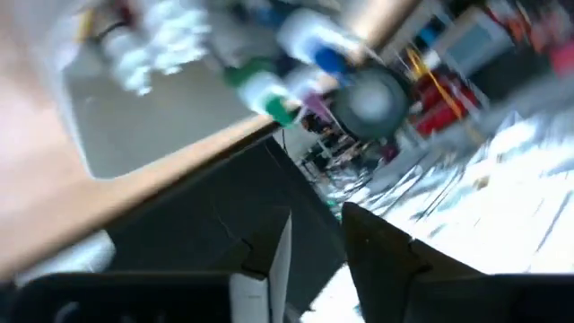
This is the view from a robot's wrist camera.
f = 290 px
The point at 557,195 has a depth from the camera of 89.3 inches.
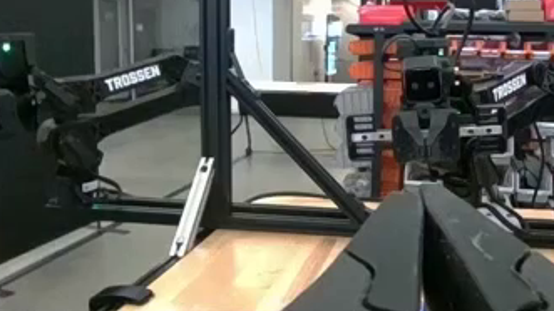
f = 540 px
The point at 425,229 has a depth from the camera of 3.4 inches.
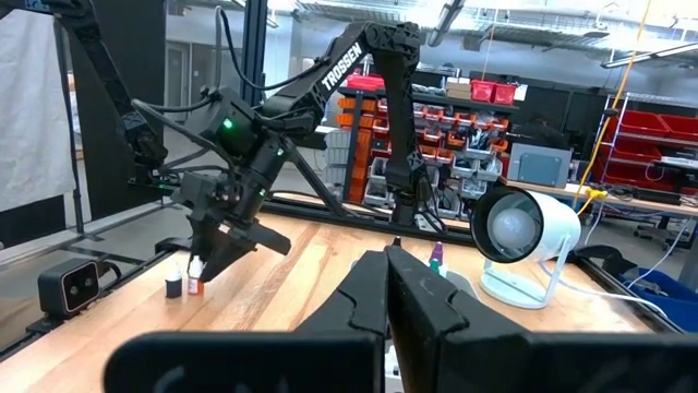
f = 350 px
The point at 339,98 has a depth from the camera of 109.2 inches.
